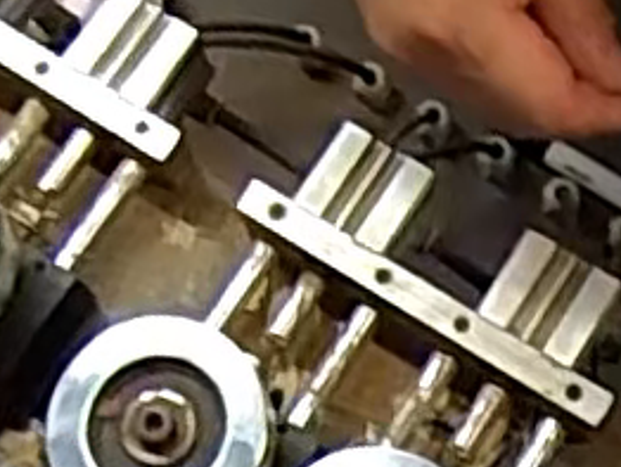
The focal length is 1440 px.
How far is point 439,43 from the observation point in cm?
45.3

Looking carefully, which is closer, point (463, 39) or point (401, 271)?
point (463, 39)

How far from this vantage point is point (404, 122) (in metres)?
0.750

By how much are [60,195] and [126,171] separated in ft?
0.102

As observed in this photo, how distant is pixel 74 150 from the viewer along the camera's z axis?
601 millimetres

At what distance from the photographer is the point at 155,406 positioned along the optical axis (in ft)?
1.597

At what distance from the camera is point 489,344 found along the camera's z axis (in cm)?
54.6

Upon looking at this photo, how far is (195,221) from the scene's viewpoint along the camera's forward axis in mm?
608

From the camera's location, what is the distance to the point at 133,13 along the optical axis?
599mm

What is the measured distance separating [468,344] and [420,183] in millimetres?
68

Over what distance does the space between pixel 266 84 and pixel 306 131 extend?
0.112 ft

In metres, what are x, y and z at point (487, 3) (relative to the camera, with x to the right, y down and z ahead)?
(0.055, -0.072, 0.444)

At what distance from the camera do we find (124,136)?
0.583 metres

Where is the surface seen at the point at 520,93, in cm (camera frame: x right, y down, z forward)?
(6.7, -4.4, 45.2)

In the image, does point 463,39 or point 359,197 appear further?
point 359,197

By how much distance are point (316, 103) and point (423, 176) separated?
21.7 cm

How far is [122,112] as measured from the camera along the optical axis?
0.586m

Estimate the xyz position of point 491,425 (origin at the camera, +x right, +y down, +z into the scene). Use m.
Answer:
(0.072, 0.076, 0.564)

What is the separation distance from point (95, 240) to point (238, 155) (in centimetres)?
8.3

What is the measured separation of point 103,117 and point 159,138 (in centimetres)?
2.6
